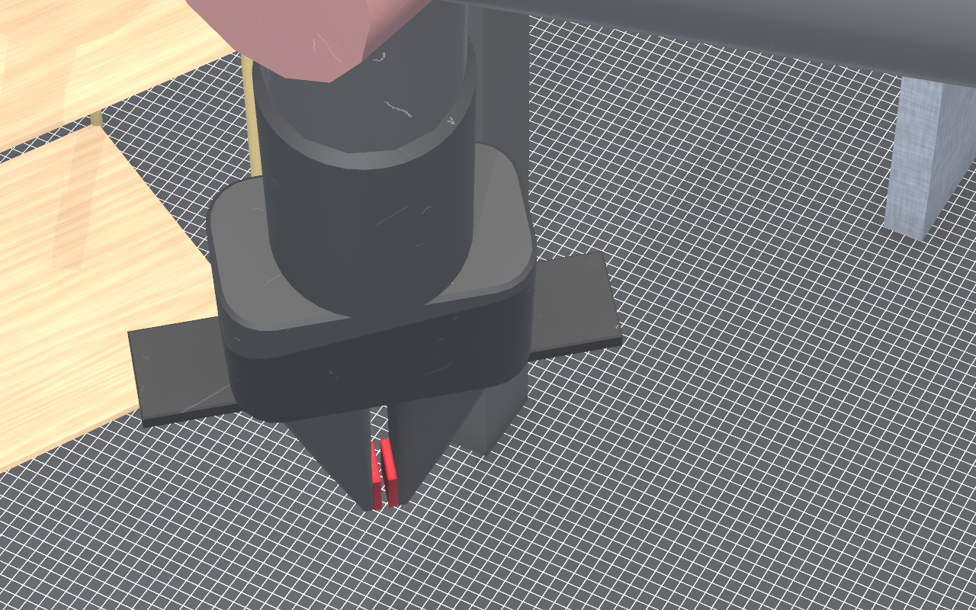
Which would the camera see as farther away: the spot at [901, 266] or the spot at [258, 113]?
the spot at [901, 266]
Estimate how far the spot at [514, 328] lies from the spot at [294, 419] in the physical scene.
approximately 2.3 inches
Looking at this photo, what's the depth of the spot at [514, 328]?
approximately 28.8 inches
Of the spot at [192, 120] and the spot at [226, 15], which one is farther from the camera?
the spot at [192, 120]
How far off is the spot at [294, 419] from whoever took this picture?
approximately 29.5 inches
